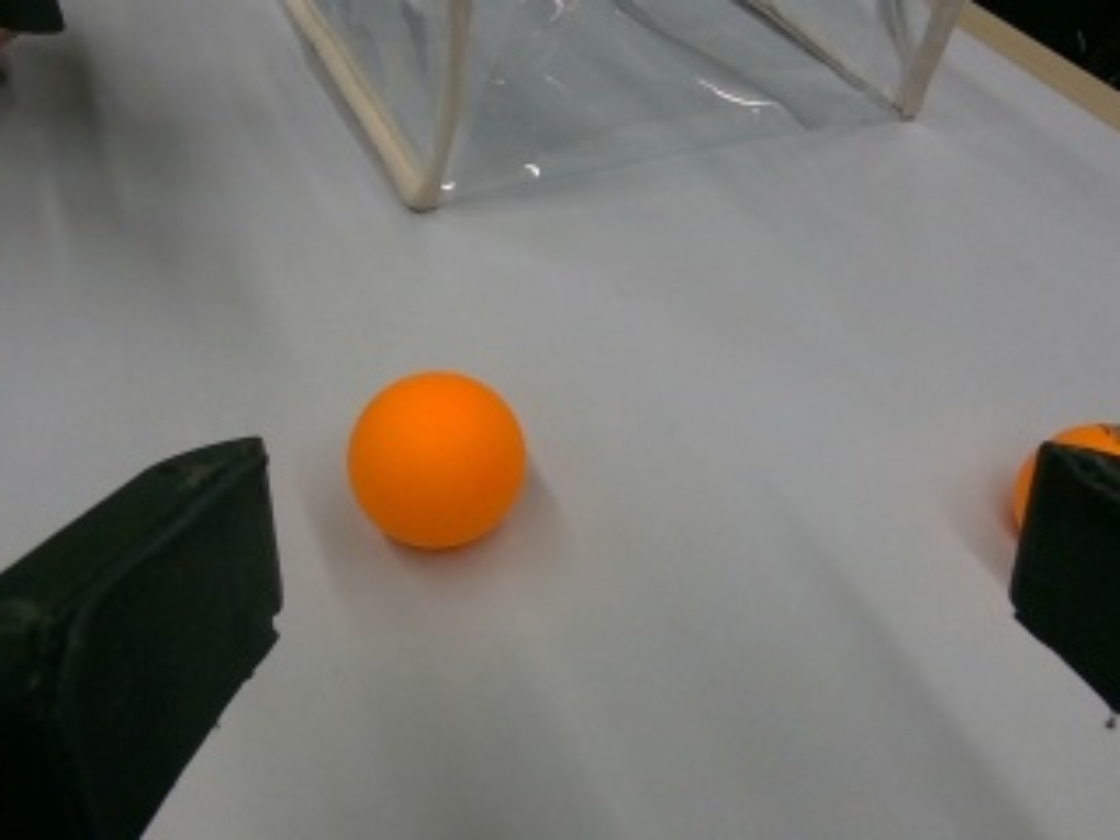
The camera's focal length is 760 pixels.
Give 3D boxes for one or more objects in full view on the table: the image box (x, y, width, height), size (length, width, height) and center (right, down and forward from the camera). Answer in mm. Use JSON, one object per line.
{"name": "orange ball", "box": [346, 371, 179, 179], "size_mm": [34, 31, 36], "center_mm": [-27, 14, 171]}

